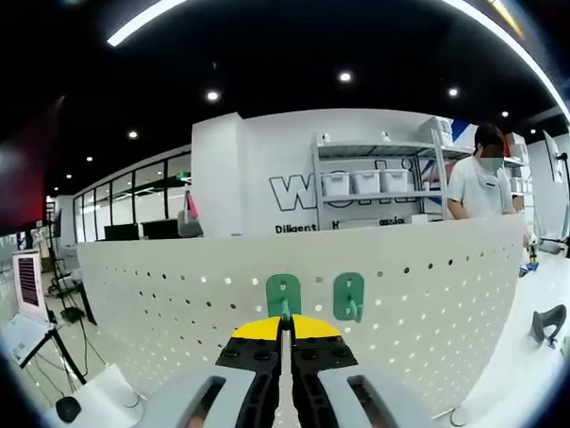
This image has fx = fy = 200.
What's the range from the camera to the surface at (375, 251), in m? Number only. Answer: 0.15
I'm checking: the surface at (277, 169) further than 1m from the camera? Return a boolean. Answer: True
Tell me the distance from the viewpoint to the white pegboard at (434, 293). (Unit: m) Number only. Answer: 0.14
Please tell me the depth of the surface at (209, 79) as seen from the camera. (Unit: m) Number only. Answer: 2.15
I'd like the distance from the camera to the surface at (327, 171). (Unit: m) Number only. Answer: 2.52
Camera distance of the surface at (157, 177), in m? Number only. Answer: 3.38
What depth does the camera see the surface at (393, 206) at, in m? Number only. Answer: 2.38
